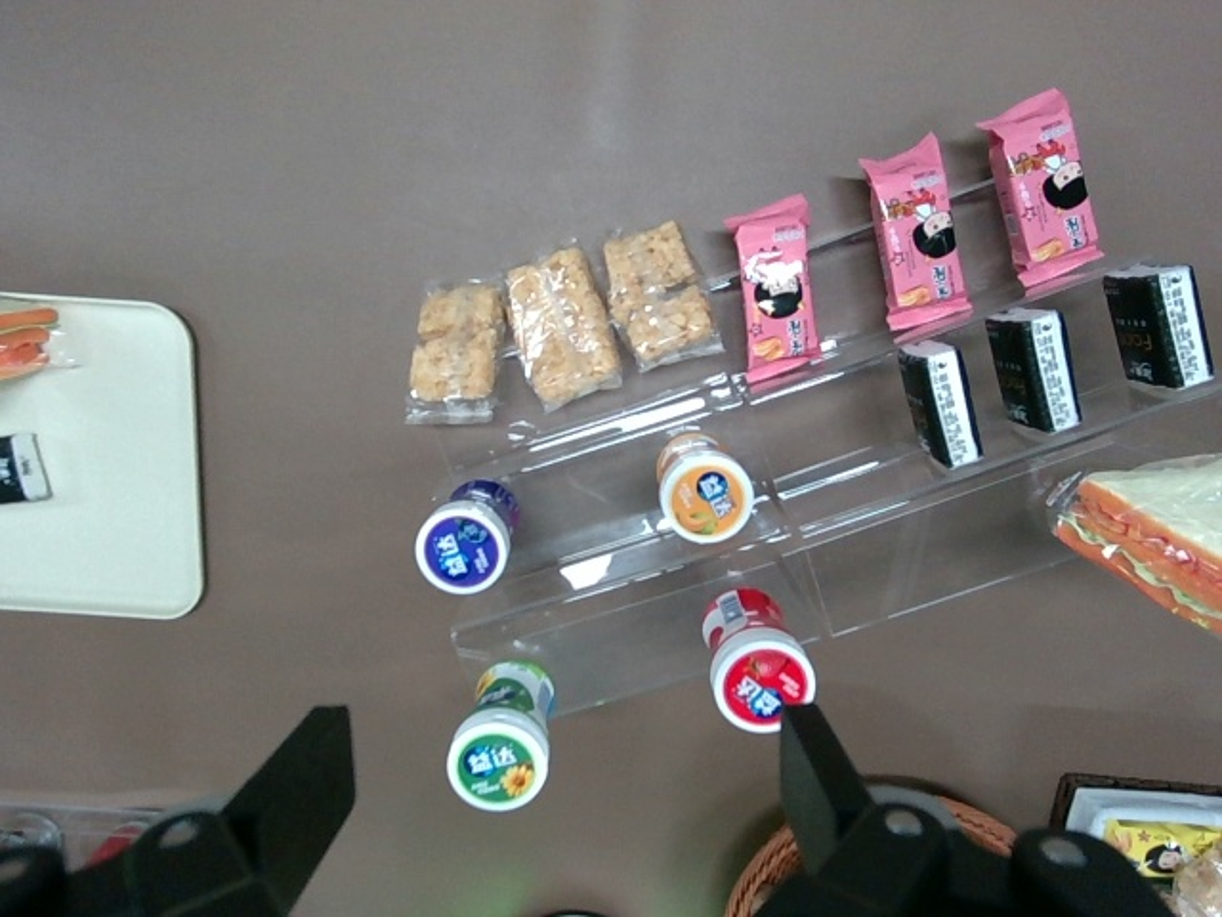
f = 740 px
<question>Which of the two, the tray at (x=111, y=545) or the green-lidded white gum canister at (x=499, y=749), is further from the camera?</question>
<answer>tray</answer>
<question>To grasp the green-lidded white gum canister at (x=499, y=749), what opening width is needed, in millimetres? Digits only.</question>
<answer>49</answer>
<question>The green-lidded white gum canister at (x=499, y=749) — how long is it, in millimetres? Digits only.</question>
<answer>87</answer>
